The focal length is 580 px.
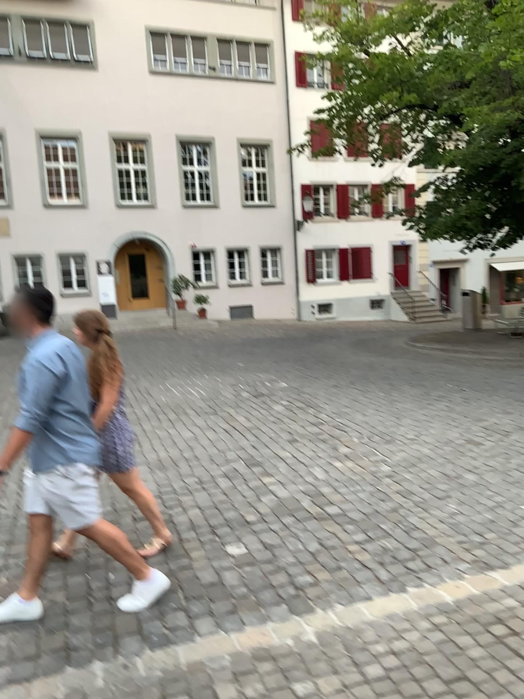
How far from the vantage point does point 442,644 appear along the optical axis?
2836 millimetres

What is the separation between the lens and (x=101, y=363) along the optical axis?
3.58 meters

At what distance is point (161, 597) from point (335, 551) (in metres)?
1.16

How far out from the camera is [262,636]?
116 inches

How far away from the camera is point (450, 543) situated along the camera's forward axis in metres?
3.84

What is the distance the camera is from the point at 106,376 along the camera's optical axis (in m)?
3.58

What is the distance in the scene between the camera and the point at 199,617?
10.3 ft

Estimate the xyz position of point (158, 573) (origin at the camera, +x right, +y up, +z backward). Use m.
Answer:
(-0.63, -1.35, -3.49)

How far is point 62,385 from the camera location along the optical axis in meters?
2.88

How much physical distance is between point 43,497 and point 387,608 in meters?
1.93

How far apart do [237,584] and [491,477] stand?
257 centimetres

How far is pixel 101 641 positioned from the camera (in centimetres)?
295

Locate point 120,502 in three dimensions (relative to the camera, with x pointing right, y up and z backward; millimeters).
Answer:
(-1135, -1229, -4625)

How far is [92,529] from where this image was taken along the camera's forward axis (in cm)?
317

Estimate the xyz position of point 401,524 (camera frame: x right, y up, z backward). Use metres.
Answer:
(0.98, -1.25, -4.13)
